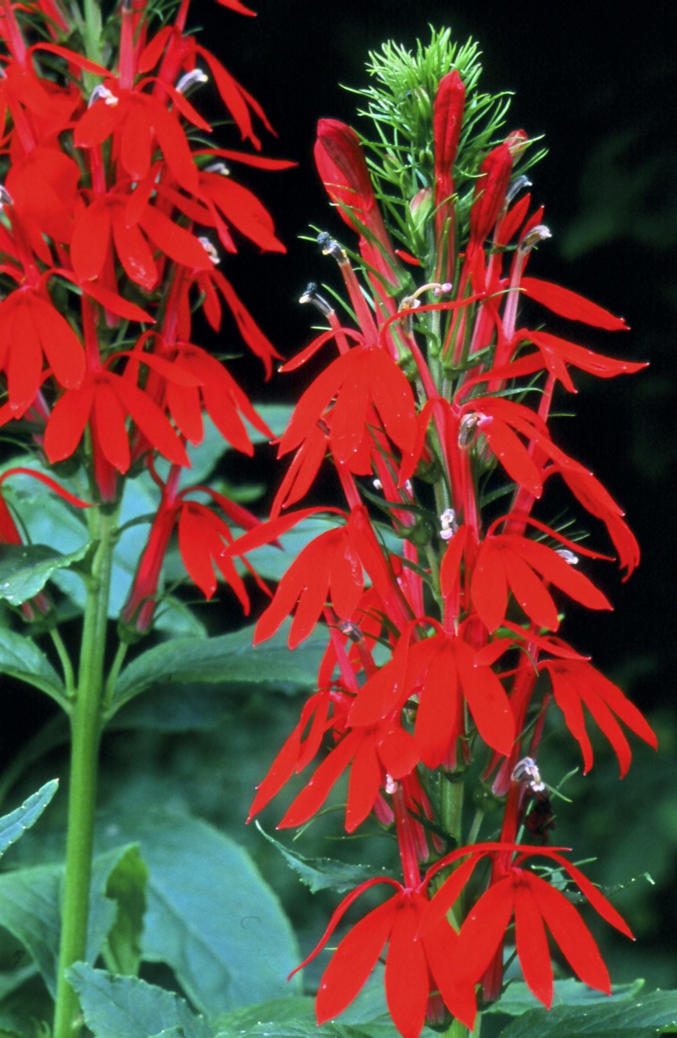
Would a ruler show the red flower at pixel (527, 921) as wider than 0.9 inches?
yes

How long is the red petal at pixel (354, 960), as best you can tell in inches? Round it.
1 inch

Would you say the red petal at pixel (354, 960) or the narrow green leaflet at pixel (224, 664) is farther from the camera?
the narrow green leaflet

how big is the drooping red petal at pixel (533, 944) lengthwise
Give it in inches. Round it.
1 inch

